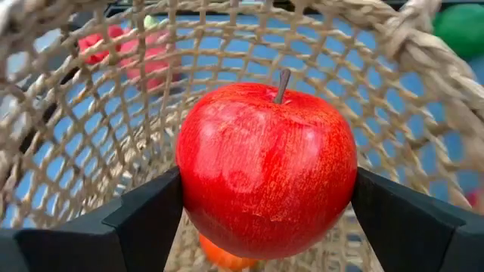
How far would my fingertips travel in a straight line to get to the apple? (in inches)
1.1 inches
